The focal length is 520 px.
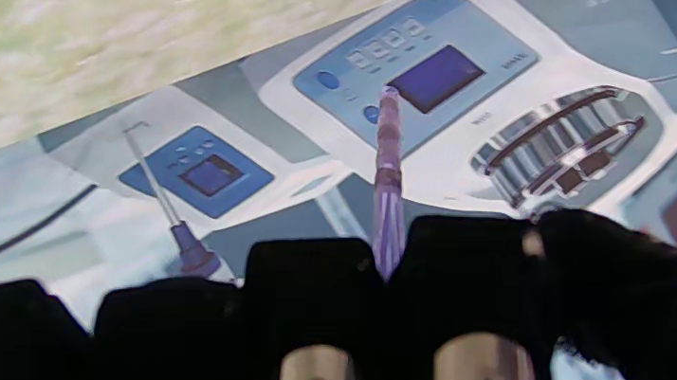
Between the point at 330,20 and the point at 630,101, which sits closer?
the point at 330,20

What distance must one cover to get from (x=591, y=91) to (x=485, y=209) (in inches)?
11.99

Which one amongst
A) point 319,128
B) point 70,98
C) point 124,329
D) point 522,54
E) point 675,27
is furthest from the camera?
point 675,27

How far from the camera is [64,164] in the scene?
50.5 centimetres

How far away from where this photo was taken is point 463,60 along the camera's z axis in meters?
0.727

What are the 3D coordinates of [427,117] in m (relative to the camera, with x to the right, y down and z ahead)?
(0.111, -0.092, 0.671)

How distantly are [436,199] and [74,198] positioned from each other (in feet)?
1.328

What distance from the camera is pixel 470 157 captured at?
2.217 feet

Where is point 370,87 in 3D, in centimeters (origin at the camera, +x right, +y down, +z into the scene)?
(3.8, -12.7, 65.4)

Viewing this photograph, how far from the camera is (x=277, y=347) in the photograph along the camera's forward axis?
65 millimetres

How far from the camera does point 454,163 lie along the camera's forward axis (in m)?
0.663

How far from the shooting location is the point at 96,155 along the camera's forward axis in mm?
515

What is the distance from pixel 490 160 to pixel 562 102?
17.8 centimetres

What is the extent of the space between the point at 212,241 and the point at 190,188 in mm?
61

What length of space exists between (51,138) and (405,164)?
394 mm

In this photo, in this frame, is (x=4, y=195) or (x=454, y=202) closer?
(x=4, y=195)

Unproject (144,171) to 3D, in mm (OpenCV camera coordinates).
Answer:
(-201, -18, 524)

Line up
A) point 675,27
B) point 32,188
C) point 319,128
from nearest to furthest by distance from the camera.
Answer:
point 32,188
point 319,128
point 675,27

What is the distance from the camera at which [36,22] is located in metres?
0.288

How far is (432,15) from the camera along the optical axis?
733mm

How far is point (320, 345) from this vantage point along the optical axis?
6.4 cm

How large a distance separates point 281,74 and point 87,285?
318 mm

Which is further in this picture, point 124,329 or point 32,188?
point 32,188
